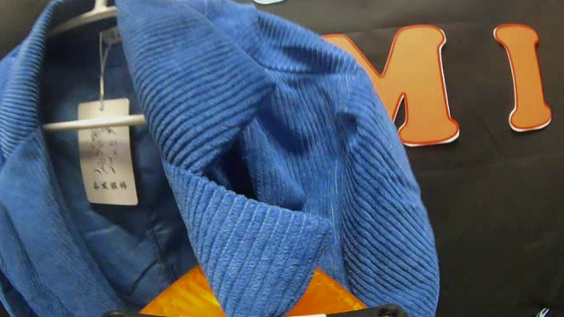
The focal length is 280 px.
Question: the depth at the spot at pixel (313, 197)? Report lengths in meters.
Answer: 0.152 m

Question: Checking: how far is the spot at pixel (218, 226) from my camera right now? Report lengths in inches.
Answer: 3.8 in

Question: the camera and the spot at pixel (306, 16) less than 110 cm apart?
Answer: Yes

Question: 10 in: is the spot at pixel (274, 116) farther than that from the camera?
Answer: No

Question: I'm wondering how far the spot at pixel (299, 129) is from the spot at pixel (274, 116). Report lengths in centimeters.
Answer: 1.7 cm

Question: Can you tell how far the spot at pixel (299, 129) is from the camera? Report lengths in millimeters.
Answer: 155 mm

